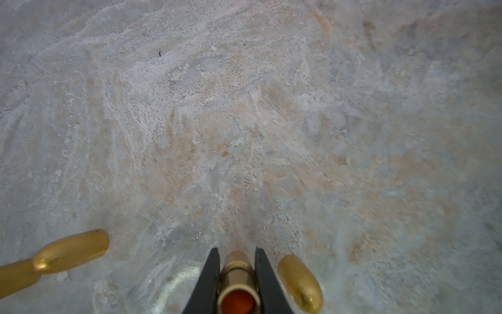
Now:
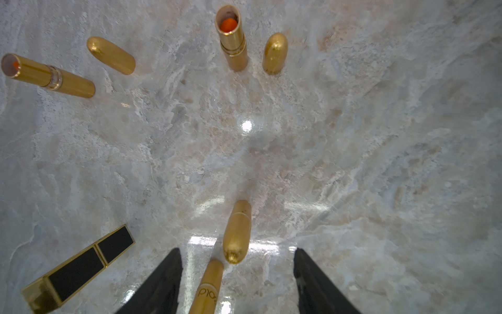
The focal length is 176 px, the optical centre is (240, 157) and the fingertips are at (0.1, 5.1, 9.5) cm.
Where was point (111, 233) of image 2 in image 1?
out of view
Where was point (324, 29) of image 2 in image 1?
[353, 236]
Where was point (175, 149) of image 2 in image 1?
out of view
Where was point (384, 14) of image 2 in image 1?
[420, 228]
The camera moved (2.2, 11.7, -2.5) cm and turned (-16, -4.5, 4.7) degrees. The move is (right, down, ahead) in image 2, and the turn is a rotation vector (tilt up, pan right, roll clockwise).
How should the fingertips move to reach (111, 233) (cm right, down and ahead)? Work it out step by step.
Match in image 1: out of view, so can't triangulate
Estimated depth ≈ 17.5 cm
Right of the camera ≈ -12.8 cm
Down from the camera ≈ 7.1 cm
From the fingertips = (right, down, depth) - fingertips = (-12.8, 7.1, 17.5) - (0.1, 5.1, 9.5) = (-12.9, 2.0, 8.0) cm
Would the fingertips close on that exact spot? no
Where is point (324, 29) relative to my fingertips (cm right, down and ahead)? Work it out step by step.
Match in image 1: (353, 236)
Lens distortion: small, but non-square pixels can throw off triangulation
Estimated depth ≈ 15.8 cm
Right of the camera ≈ 7.6 cm
Down from the camera ≈ -10.7 cm
From the fingertips = (right, down, depth) - fingertips = (7.6, -10.7, 15.8) - (0.1, 5.1, 9.5) = (7.5, -15.8, 6.3) cm
Would the fingertips close on that exact spot? no
